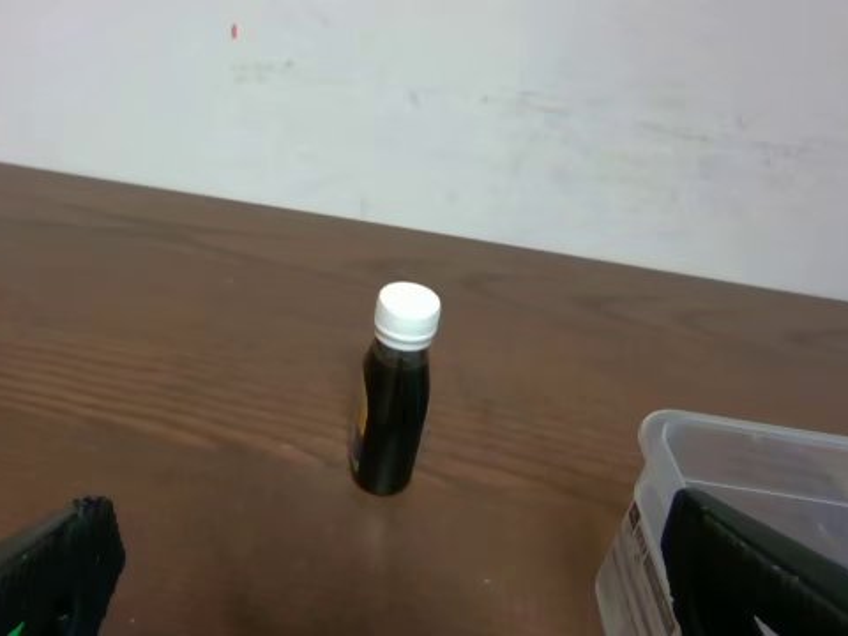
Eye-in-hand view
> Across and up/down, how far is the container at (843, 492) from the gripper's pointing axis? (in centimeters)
In the gripper frame, pointing the fingers straight at the container at (843, 492) calls for a shift of 20.3 centimetres right and 10.5 centimetres down.
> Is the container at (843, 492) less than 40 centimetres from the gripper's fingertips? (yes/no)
Yes.
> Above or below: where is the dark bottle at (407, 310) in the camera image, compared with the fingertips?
The dark bottle at (407, 310) appears above the fingertips in the camera image.
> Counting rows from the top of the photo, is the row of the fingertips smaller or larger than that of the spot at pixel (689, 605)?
The row number is smaller for the fingertips.
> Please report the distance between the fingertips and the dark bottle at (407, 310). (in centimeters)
From the end effector fingertips to the dark bottle it is 16.9 centimetres.
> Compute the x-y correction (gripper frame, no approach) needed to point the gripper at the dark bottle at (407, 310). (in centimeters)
Aligning the claw with the dark bottle at (407, 310) in the end effector's frame takes 1.3 centimetres right and 3.8 centimetres down.
